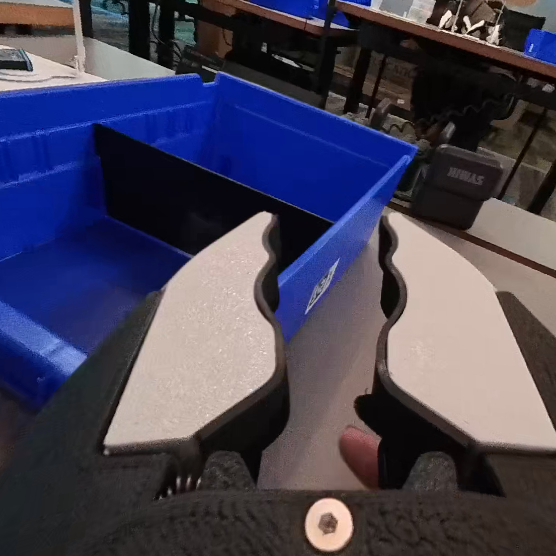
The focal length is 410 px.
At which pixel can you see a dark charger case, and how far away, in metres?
[458,184], 0.406 metres

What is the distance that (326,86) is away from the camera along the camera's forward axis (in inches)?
82.30

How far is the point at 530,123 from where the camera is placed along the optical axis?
12.676 feet

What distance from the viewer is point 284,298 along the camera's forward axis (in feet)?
0.548

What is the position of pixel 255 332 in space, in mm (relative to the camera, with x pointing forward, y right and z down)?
(85, -4, 11)

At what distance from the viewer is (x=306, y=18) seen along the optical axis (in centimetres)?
170.1

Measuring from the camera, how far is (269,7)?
1.684 m

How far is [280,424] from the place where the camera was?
81 millimetres

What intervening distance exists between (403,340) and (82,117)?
0.292 m

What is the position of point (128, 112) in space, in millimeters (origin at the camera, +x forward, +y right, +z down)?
(322, -112, -130)

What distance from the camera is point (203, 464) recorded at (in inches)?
2.71

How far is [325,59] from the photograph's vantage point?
187.6cm
